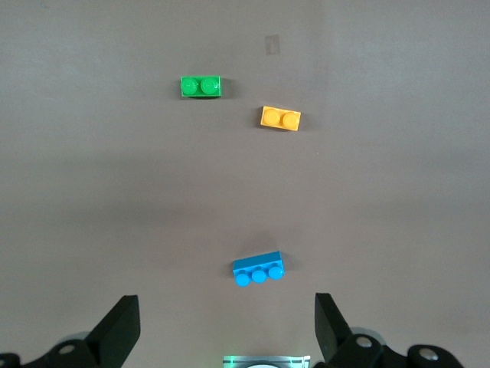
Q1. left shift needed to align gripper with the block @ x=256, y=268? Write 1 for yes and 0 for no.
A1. 0

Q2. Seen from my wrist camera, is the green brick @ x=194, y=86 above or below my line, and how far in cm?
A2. 19.3 cm up

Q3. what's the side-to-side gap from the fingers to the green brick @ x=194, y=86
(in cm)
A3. 7.2 cm left

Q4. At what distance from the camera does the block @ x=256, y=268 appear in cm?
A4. 55.5 cm

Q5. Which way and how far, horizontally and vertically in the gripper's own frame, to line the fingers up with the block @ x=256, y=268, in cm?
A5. 2.6 cm right; 12.4 cm down

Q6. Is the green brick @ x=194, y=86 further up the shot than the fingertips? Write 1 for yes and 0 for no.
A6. 1

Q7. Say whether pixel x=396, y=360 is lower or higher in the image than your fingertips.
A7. lower

